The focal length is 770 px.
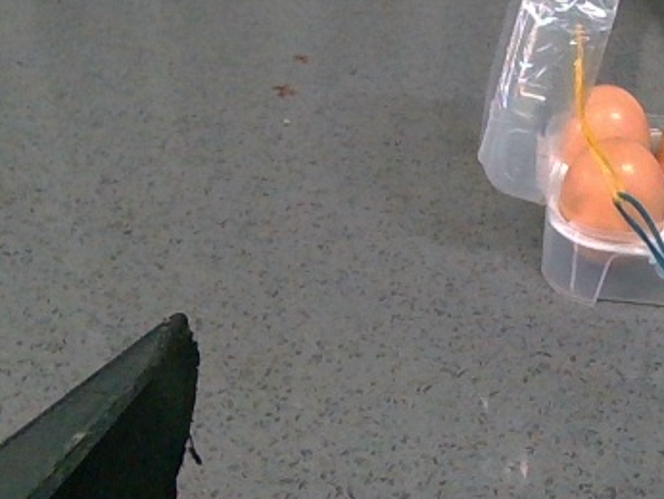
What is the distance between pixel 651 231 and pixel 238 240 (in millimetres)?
176

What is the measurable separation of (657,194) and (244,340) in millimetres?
167

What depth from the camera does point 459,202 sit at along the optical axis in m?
0.367

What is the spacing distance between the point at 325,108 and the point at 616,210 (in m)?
0.213

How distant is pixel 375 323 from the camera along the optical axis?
0.996 ft

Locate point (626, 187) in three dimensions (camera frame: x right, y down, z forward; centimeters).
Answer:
(11.2, -2.3, 27.8)

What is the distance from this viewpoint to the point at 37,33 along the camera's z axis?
54.5cm

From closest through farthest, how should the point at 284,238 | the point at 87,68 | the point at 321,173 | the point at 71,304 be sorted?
1. the point at 71,304
2. the point at 284,238
3. the point at 321,173
4. the point at 87,68

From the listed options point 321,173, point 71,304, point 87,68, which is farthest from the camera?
point 87,68

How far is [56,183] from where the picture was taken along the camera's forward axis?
0.391 m

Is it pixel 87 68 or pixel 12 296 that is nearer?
pixel 12 296

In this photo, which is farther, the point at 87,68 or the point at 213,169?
the point at 87,68

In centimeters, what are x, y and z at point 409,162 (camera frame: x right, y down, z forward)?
(4.1, -4.6, 39.8)

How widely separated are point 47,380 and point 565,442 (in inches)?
7.14

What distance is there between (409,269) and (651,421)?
0.116m

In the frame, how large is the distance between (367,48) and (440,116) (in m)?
0.107

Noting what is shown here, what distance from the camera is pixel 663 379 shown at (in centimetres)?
27.3

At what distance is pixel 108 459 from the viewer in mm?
83

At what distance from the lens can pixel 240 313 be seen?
1.021 ft

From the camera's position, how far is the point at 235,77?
485 millimetres

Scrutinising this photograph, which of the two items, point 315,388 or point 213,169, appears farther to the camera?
point 213,169

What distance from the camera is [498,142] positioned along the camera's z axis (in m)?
0.309

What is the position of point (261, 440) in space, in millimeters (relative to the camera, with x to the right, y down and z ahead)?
(-22, 62, 263)
